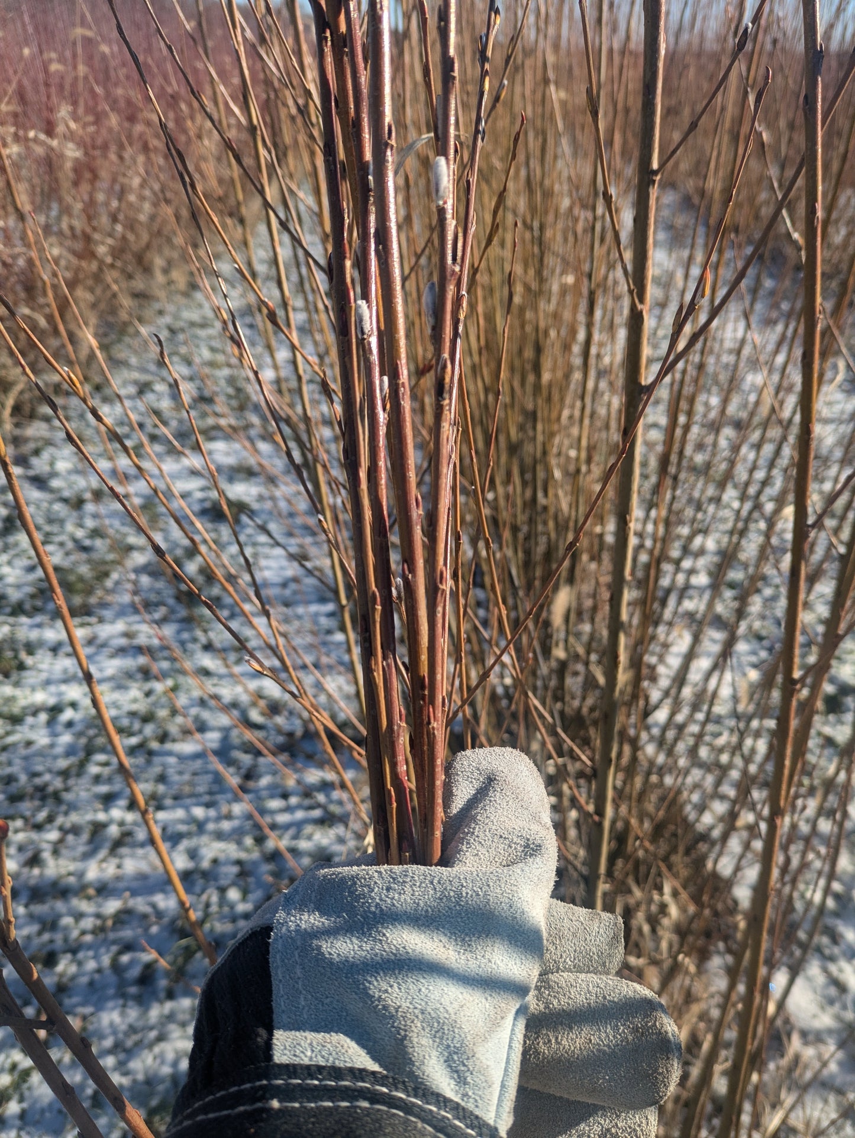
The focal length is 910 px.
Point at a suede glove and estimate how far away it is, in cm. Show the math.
Location: (427, 946)
Edge pixels: (345, 1065), (539, 778)
Size in pixels = √((539 - 345)² + (1065 - 778)²) = 346 px
Real size ≈ 12.5 cm
Depth = focal length × real size / size in pixels = 910 × 12.5 / 346 = 32.9 cm
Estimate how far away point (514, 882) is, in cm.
34.0
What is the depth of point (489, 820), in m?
0.374
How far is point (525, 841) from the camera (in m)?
0.364
